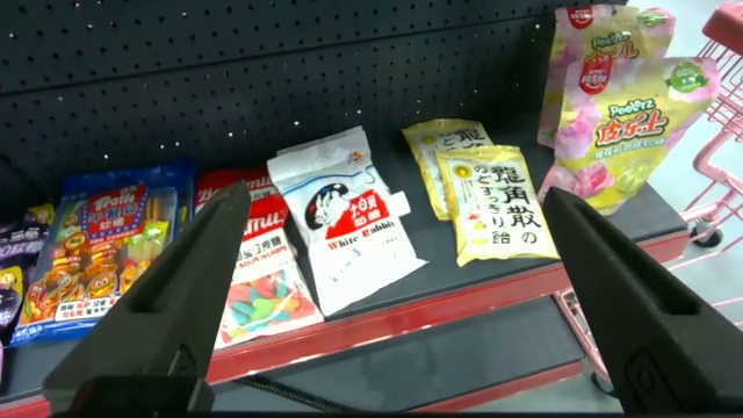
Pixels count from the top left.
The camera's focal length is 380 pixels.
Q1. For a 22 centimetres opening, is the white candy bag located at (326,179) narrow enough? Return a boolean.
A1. true

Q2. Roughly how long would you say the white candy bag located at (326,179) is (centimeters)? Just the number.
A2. 21.0

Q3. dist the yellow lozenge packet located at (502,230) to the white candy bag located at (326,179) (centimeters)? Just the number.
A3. 23.6

